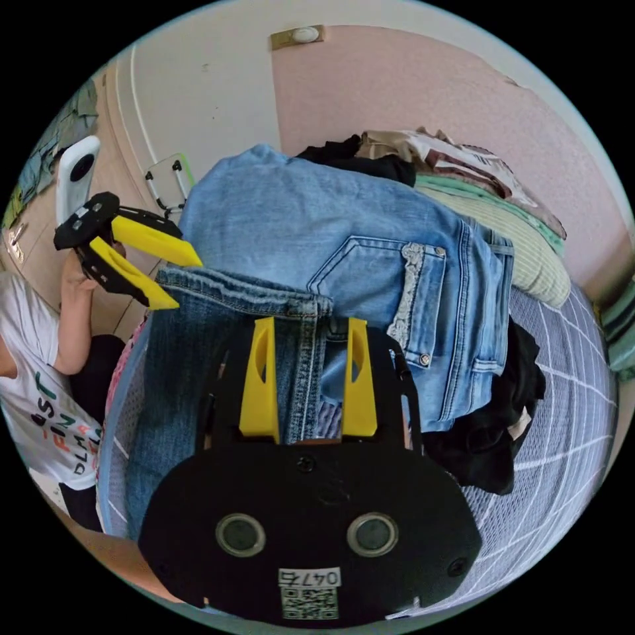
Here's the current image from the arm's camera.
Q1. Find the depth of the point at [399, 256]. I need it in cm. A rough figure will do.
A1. ~22 centimeters

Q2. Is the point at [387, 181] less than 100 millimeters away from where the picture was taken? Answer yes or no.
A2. no

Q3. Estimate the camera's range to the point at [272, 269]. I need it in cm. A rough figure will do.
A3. ~22 centimeters

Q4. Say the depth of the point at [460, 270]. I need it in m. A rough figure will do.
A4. ~0.21 meters

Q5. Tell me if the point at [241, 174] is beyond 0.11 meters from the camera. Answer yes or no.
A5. yes

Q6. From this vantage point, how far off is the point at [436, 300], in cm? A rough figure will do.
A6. ~21 centimeters

